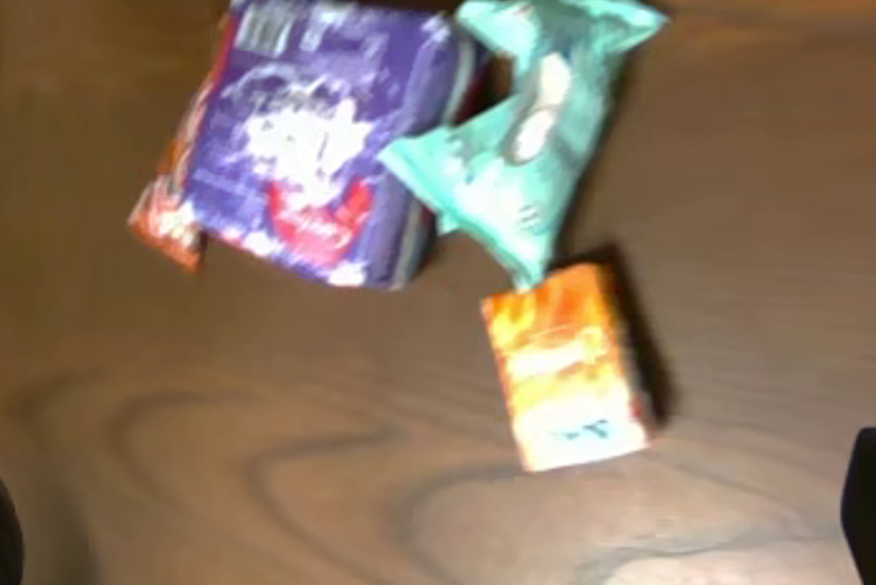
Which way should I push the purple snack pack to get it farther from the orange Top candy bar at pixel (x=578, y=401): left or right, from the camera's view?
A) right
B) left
B
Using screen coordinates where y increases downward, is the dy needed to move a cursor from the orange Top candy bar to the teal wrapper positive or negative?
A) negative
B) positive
A
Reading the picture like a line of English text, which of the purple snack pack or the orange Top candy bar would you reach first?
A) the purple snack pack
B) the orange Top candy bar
A
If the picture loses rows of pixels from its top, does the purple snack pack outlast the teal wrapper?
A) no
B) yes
A
